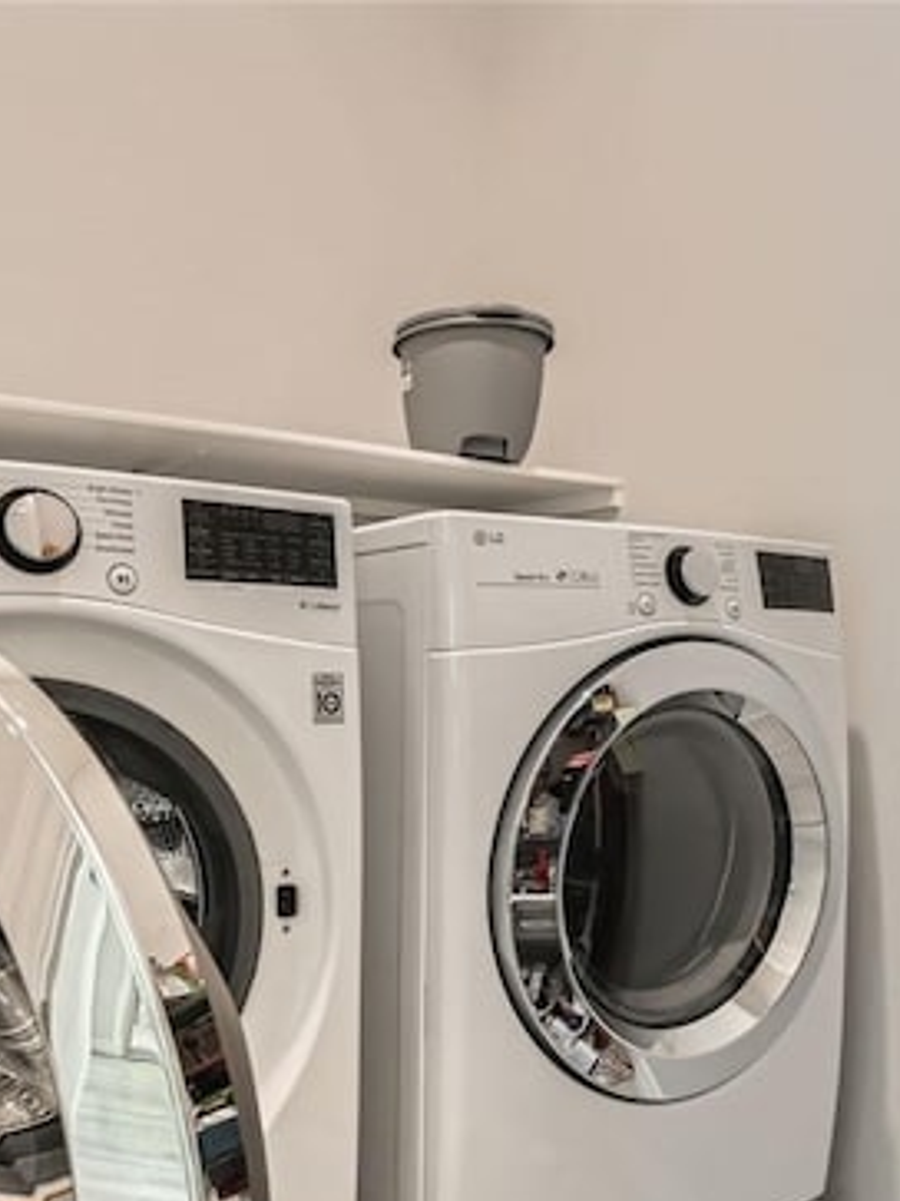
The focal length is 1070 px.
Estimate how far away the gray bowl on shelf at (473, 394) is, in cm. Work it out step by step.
Edges: (391, 347), (554, 346)
Actual size ≈ 22.6 cm
Size in the image = √((554 - 391)² + (347 - 346)²) = 163 px
Distance = focal length · actual size / size in the image = 1070 · 22.6 / 163 = 148.4 cm
